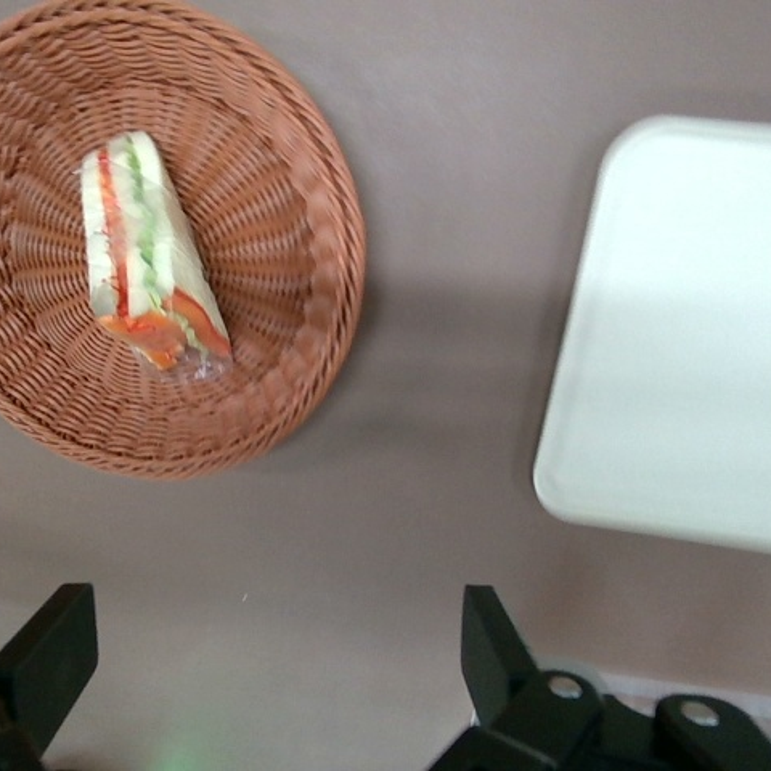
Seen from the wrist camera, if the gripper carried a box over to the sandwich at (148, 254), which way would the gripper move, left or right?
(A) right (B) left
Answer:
B
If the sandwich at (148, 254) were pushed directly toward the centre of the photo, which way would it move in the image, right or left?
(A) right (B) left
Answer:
A
